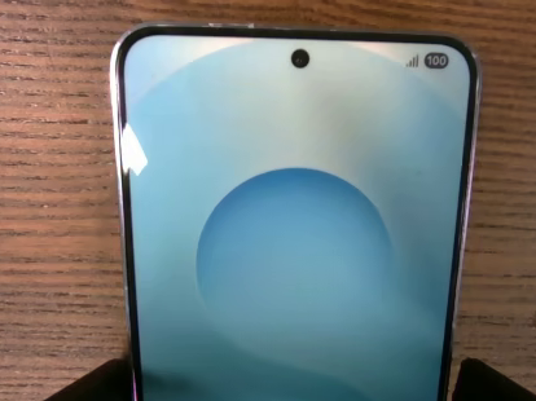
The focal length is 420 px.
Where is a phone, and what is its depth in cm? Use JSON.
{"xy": [294, 131], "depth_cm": 7.9}
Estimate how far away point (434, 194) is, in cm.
8.3
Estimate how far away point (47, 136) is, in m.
0.089
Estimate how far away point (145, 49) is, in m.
0.076
